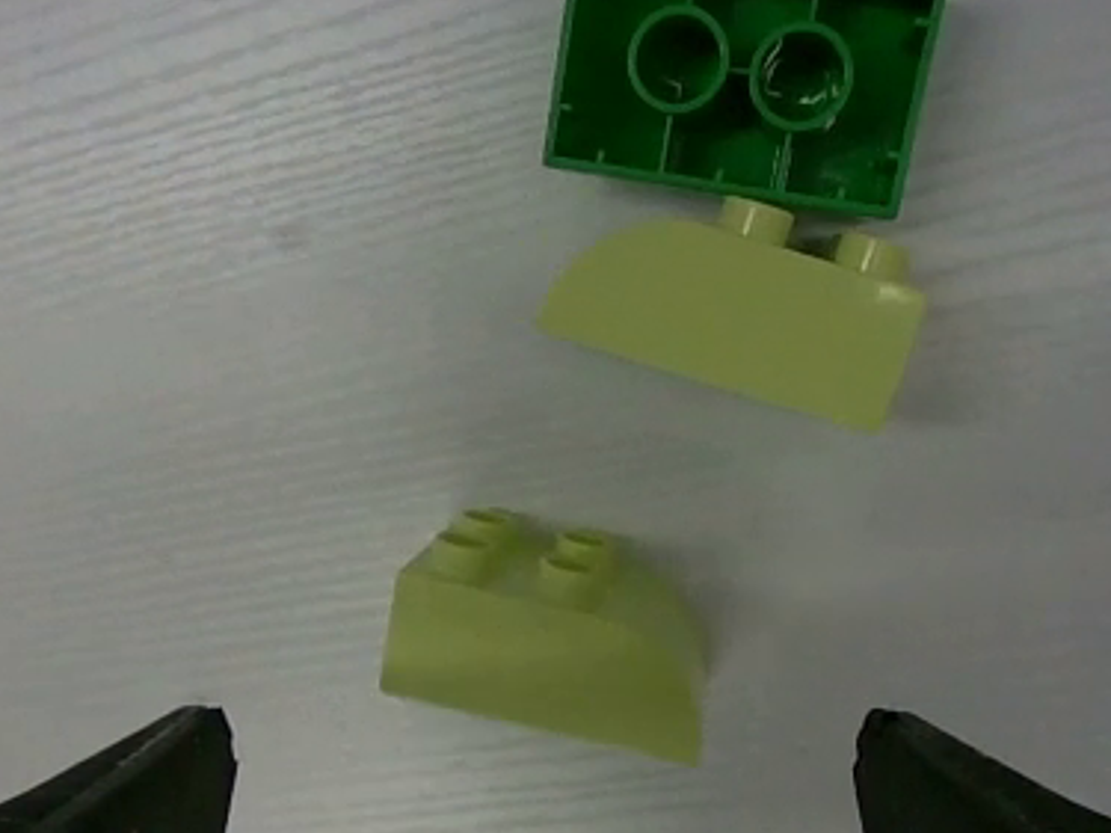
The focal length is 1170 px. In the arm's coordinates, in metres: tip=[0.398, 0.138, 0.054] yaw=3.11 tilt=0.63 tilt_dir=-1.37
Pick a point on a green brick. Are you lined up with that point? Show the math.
Green brick: at (736, 60)
Spot straight below the gripper: (560, 690)
Gap right in the picture ≈ 0.021 m
Gap up in the picture ≈ 0.085 m
Picture right, in the arm's axes = (cos(yaw), sin(yaw)) = (cos(3.11), sin(3.11)) = (-1.000, 0.032)
Picture up, in the arm's axes = (-sin(yaw), cos(yaw)) = (-0.032, -1.000)
Move = gap right * picture right + gap up * picture up = 0.021 * (-1.000, 0.032) + 0.085 * (-0.032, -1.000) = (-0.024, -0.084) m
Target = tip + move = (0.398, 0.138) + (-0.024, -0.084) = (0.374, 0.054) m
Distance to move = sqrt((-0.024)^2 + (-0.084)^2) = 0.087 m
Lined up (within 0.02 m)? 0.087 >= 0.02, so no
